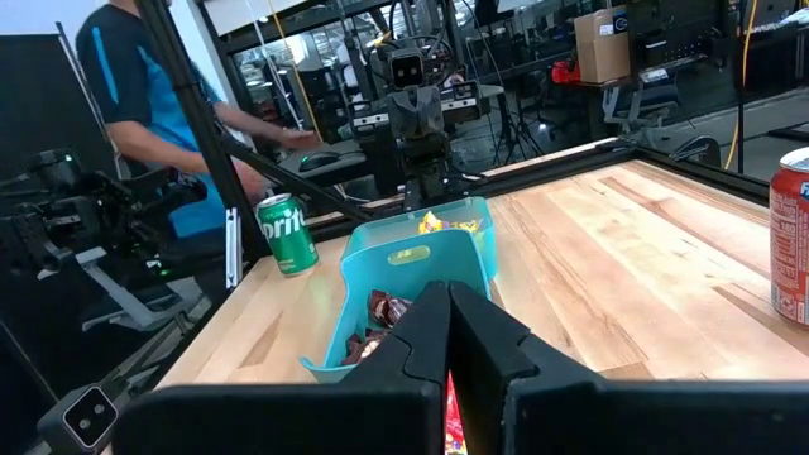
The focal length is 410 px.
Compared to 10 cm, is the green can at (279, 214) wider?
No.

